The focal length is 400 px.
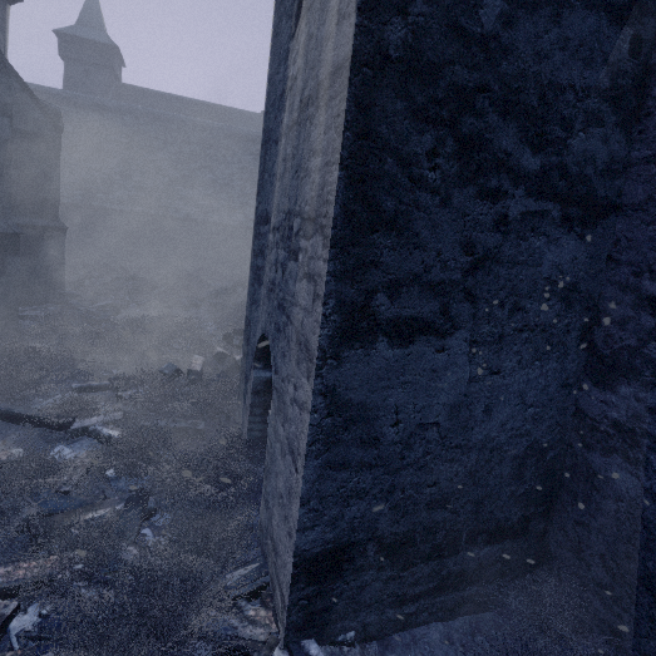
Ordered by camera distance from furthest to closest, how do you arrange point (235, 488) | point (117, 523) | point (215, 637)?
point (235, 488)
point (117, 523)
point (215, 637)

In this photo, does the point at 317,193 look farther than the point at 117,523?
No

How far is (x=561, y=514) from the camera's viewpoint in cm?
363

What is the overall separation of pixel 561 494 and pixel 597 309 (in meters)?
1.70

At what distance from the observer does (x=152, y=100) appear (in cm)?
3414

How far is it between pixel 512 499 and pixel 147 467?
157 inches

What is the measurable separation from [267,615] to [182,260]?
20.1 metres

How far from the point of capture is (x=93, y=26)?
31546 mm

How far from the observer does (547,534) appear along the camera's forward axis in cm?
374

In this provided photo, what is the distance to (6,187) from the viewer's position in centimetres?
790

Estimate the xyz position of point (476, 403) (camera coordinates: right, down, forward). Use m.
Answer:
(1.15, 0.57, 3.10)

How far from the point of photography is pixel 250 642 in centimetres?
306

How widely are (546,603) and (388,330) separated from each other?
2672 millimetres

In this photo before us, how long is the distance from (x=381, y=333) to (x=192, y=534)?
8.46ft

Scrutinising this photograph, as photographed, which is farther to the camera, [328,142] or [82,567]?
[82,567]

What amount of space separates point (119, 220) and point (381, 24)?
2076 centimetres

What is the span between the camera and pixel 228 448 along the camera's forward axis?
5214 millimetres

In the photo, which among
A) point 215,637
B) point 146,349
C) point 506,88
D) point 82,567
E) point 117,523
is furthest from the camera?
point 146,349

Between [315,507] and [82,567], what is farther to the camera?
[82,567]

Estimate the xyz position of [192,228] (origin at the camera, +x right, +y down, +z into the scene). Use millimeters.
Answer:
(-6982, -5222, 20884)

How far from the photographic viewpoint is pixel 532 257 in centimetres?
295

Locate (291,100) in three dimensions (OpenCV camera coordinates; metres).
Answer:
(-0.34, -2.14, 3.65)

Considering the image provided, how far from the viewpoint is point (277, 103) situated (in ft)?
14.1
